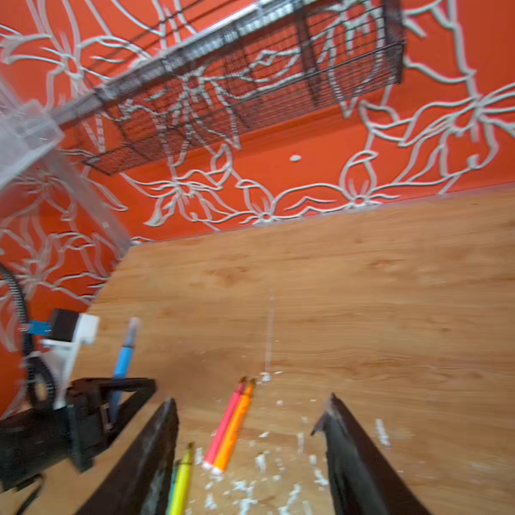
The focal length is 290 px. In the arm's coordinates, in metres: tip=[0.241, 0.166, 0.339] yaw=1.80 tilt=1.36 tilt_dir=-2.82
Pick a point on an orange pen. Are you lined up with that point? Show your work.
Orange pen: at (236, 424)
Going straight down, the gripper lands: below the picture
Gap right in the picture ≈ -0.159 m
Gap up in the picture ≈ 0.128 m
Picture right, in the arm's axes = (cos(yaw), sin(yaw)) = (cos(1.80), sin(1.80)) = (-0.227, 0.974)
Picture up, in the arm's axes = (-sin(yaw), cos(yaw)) = (-0.974, -0.227)
Move = gap right * picture right + gap up * picture up = -0.159 * (-0.227, 0.974) + 0.128 * (-0.974, -0.227) = (-0.089, -0.184) m
Goal = tip + move = (0.241, 0.166) + (-0.089, -0.184) = (0.152, -0.018) m
Distance to move = sqrt((-0.089)^2 + (-0.184)^2) = 0.204 m
Lined up (within 0.02 m)? 0.204 >= 0.02, so no
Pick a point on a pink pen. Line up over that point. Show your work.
Pink pen: at (239, 392)
Going straight down, the gripper lands: below the picture
Gap right in the picture ≈ -0.155 m
Gap up in the picture ≈ 0.170 m
Picture right, in the arm's axes = (cos(yaw), sin(yaw)) = (cos(1.80), sin(1.80)) = (-0.227, 0.974)
Picture up, in the arm's axes = (-sin(yaw), cos(yaw)) = (-0.974, -0.227)
Move = gap right * picture right + gap up * picture up = -0.155 * (-0.227, 0.974) + 0.170 * (-0.974, -0.227) = (-0.130, -0.190) m
Goal = tip + move = (0.241, 0.166) + (-0.130, -0.190) = (0.111, -0.024) m
Distance to move = sqrt((-0.130)^2 + (-0.190)^2) = 0.230 m
Lined up to begin with (within 0.02 m)? 0.230 >= 0.02, so no
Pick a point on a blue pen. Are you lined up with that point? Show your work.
Blue pen: at (121, 369)
Going straight down, the gripper lands: below the picture
Gap right in the picture ≈ -0.235 m
Gap up in the picture ≈ 0.142 m
Picture right, in the arm's axes = (cos(yaw), sin(yaw)) = (cos(1.80), sin(1.80)) = (-0.227, 0.974)
Picture up, in the arm's axes = (-sin(yaw), cos(yaw)) = (-0.974, -0.227)
Move = gap right * picture right + gap up * picture up = -0.235 * (-0.227, 0.974) + 0.142 * (-0.974, -0.227) = (-0.085, -0.261) m
Goal = tip + move = (0.241, 0.166) + (-0.085, -0.261) = (0.156, -0.095) m
Distance to move = sqrt((-0.085)^2 + (-0.261)^2) = 0.274 m
Lined up (within 0.02 m)? 0.274 >= 0.02, so no
